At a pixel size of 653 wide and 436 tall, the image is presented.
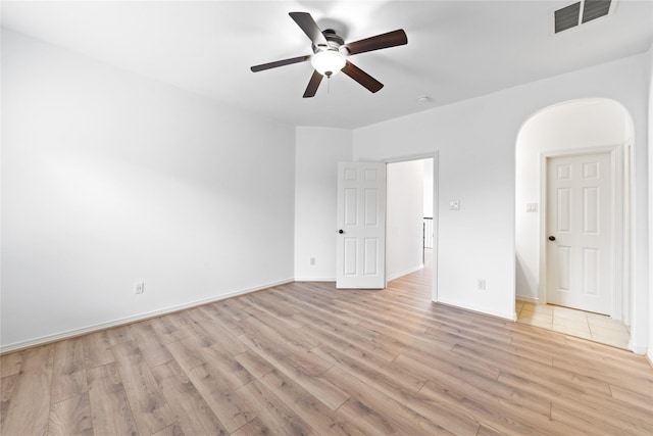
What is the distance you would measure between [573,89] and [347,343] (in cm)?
339

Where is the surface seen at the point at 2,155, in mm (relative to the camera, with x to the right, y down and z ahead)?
(-2697, -518, 2076)

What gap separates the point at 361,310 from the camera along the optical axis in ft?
10.3

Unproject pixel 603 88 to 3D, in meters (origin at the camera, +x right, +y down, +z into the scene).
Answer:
(2.64, -1.24, 2.38)

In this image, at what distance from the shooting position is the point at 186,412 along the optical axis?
5.06 feet

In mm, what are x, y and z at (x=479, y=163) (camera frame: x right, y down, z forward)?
(1906, -676, 3115)

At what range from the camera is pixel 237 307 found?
3.19 meters

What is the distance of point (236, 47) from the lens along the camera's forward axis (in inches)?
88.0

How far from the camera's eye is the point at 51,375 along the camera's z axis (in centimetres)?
187

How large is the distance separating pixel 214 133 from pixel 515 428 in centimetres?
398

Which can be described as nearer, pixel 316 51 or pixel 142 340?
pixel 316 51

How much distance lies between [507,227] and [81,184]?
453 cm

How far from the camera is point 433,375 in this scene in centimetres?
189

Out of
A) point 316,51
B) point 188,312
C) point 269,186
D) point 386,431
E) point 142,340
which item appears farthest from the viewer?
point 269,186

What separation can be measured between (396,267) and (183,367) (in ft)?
12.0

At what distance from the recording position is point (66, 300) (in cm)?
238

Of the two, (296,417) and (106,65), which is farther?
(106,65)

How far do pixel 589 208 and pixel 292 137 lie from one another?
13.9ft

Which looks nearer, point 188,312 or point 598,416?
point 598,416

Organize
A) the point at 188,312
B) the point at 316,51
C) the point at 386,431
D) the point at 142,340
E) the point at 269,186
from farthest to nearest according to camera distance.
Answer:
the point at 269,186 → the point at 188,312 → the point at 142,340 → the point at 316,51 → the point at 386,431

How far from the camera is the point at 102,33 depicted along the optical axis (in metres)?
2.12

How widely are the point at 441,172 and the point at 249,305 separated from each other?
10.3 feet

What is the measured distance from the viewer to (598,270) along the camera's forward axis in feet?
10.1
